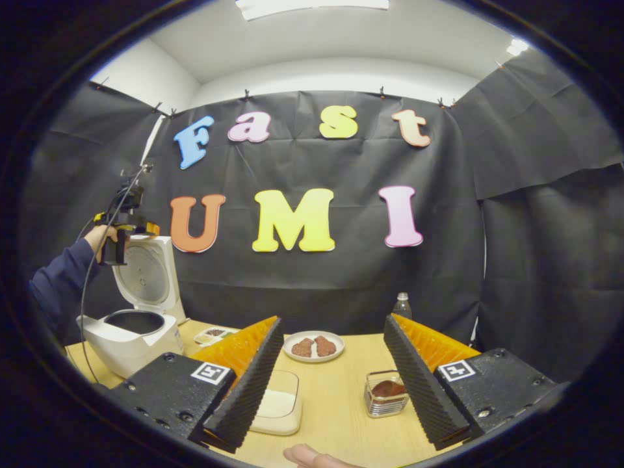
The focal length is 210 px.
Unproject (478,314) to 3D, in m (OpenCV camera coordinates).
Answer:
(0.828, 0.458, 0.722)

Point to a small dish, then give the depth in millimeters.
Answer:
[212,335], 631 millimeters

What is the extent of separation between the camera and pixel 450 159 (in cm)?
82.0

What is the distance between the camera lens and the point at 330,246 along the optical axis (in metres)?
0.844

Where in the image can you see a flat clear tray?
[280,407]

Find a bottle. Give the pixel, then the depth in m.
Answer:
[403,305], 0.519 m

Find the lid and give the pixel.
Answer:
(147, 273)

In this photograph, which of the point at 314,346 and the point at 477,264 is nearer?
the point at 314,346

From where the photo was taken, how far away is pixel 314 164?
0.903 meters

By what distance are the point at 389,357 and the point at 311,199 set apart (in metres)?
0.744

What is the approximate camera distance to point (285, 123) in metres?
0.918

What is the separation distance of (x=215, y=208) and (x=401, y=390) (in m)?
0.987

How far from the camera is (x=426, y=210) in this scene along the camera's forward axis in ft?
2.674

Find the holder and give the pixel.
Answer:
[385,402]

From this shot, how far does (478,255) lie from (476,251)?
0.090 ft

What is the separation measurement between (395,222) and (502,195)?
0.545m

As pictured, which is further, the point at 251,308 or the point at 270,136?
the point at 270,136

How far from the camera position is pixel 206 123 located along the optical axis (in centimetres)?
91.7

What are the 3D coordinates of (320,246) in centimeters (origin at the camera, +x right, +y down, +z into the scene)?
(3.6, 5.6, 84.7)

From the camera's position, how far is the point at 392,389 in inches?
9.69

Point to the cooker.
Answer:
(130, 342)

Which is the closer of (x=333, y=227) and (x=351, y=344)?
(x=351, y=344)

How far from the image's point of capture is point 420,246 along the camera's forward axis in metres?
0.807
